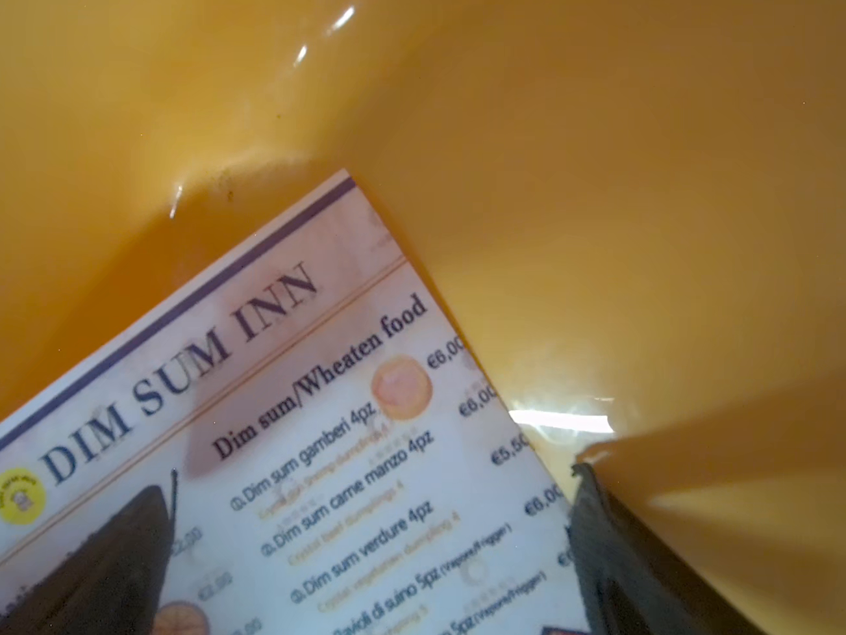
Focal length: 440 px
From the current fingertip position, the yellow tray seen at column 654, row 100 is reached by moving 45 mm right, 78 mm up and 11 mm forward.
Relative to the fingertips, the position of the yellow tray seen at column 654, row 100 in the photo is higher.
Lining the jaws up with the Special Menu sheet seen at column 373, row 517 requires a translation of 1 mm right and 3 mm down.
